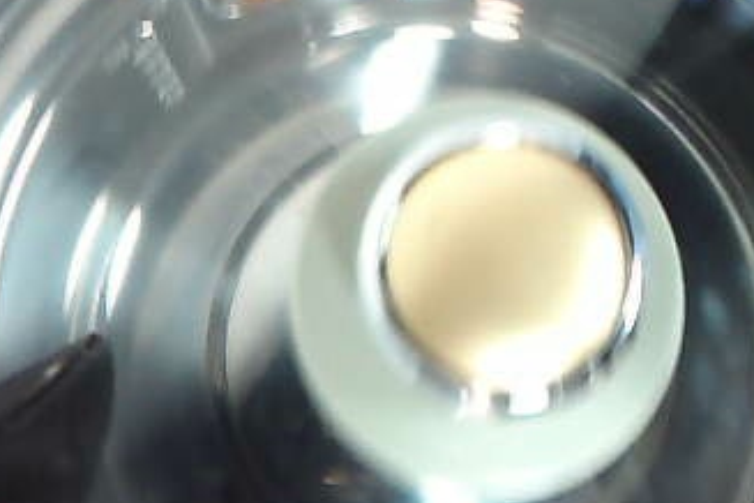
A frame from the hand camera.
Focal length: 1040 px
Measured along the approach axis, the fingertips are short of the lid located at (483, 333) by 28 mm.
